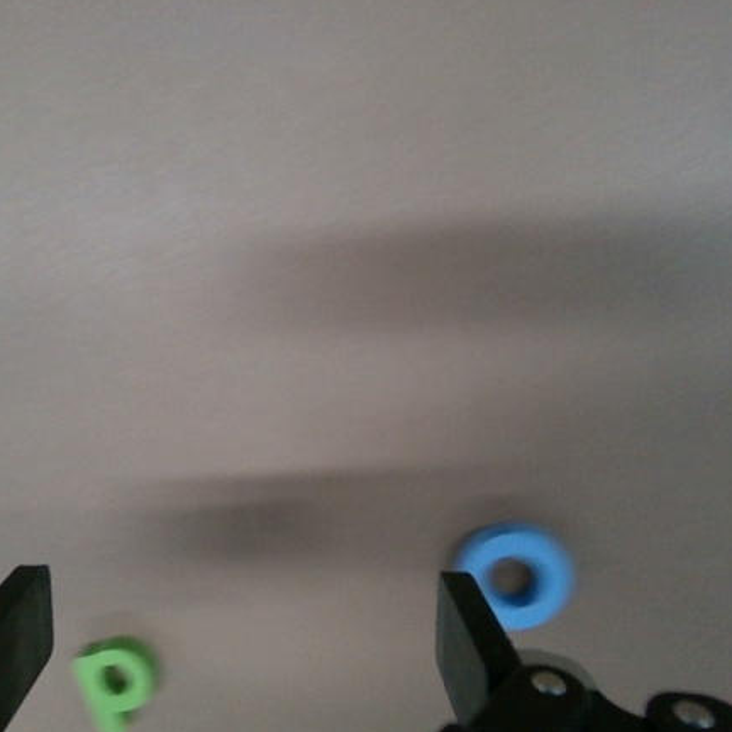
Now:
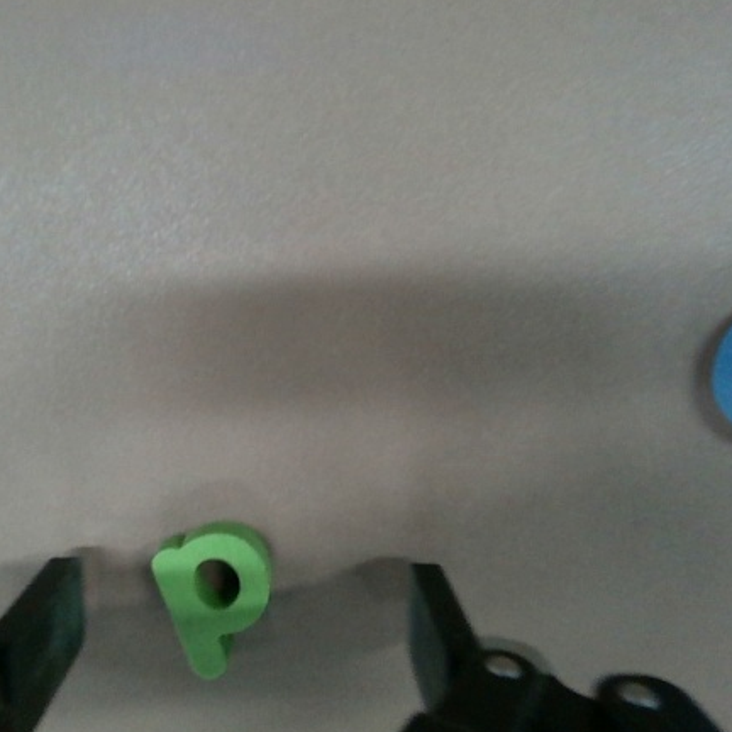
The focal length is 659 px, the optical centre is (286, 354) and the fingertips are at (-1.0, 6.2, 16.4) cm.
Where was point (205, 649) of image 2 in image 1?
[108, 721]
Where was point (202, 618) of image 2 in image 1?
[107, 700]
